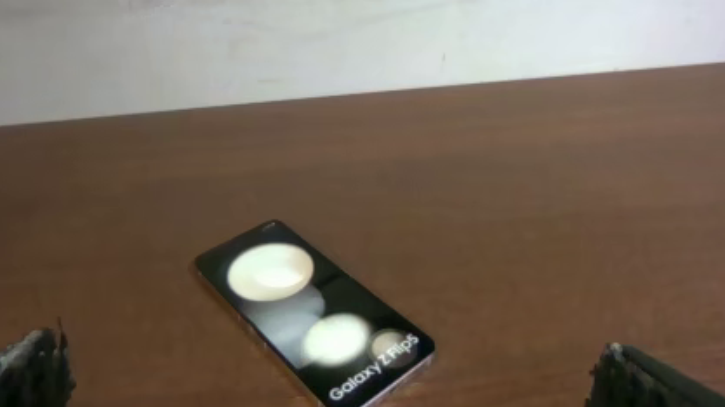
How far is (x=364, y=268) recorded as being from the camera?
1.241 feet

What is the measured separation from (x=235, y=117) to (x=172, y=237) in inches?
8.17

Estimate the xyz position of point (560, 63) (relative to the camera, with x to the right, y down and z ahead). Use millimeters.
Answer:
(216, -153, 617)

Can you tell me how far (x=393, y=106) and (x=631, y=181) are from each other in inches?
9.50

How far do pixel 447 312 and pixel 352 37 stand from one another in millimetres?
345

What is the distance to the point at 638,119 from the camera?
1.750 ft

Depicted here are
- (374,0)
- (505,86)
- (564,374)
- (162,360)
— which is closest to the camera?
(564,374)

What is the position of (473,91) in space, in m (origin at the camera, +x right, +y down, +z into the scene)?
(0.119, -0.121, 0.609)

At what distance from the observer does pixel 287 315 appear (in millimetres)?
338

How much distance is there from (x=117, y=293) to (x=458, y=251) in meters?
0.23

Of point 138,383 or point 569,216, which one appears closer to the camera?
point 138,383

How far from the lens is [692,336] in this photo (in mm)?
317

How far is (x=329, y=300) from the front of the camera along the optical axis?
0.35 m

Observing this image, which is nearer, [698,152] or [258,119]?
[698,152]

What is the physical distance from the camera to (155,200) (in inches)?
18.12

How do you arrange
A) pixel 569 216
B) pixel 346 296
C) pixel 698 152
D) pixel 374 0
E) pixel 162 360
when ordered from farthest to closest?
pixel 374 0 > pixel 698 152 > pixel 569 216 > pixel 346 296 > pixel 162 360

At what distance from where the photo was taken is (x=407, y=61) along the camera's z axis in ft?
1.98

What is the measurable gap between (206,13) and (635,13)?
448mm

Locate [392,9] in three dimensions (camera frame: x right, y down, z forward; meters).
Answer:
(0.030, -0.199, 0.571)

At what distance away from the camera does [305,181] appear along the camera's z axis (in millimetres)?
474

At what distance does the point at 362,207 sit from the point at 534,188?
5.33 inches

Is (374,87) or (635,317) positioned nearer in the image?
(635,317)

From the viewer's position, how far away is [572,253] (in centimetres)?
38.0
